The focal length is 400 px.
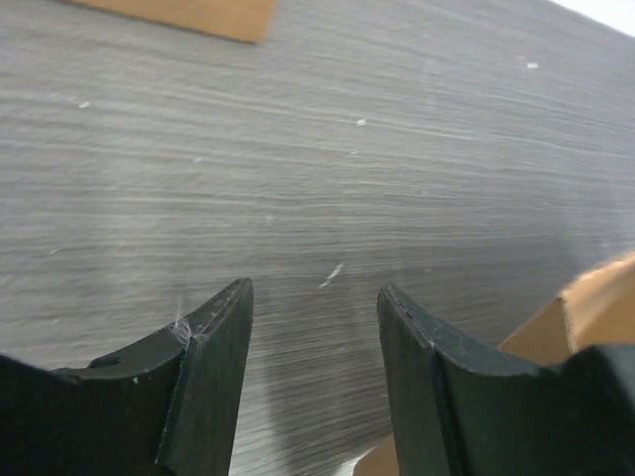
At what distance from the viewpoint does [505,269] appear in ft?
1.120

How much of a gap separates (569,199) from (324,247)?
301 mm

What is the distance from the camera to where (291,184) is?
0.867 ft

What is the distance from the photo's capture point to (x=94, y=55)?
0.224 m

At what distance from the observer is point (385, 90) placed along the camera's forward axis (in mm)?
322

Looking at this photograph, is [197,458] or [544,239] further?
[544,239]

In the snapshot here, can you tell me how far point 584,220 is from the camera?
414 mm

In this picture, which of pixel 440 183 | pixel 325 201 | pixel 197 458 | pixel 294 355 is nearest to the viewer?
pixel 197 458

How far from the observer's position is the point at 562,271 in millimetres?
378

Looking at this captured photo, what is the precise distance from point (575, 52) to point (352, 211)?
0.412 meters

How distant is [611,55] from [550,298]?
38.4 centimetres

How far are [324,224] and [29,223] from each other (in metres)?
0.165

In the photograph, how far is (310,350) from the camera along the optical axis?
9.63 inches

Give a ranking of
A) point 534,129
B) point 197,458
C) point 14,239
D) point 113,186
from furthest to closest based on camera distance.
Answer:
point 534,129 > point 113,186 > point 14,239 > point 197,458

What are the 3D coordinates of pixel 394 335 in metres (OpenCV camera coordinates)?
(0.022, 0.028, 0.114)

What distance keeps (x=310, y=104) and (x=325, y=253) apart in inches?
4.29

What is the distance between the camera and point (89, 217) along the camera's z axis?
0.205m

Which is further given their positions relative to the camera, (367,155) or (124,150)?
(367,155)

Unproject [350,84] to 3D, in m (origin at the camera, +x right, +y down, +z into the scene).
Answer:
(0.026, -0.119, 0.307)

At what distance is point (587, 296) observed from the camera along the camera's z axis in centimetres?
17.2

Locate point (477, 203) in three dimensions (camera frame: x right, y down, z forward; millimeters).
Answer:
(138, -30, 343)

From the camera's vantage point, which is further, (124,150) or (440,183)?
(440,183)

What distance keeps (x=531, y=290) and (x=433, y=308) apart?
118mm
